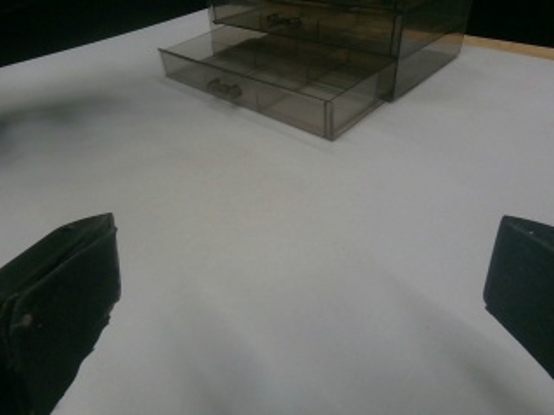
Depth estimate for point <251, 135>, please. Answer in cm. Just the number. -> 29.6
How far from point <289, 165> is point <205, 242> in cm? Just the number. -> 8.7
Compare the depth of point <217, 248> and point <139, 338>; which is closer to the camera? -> point <139, 338>
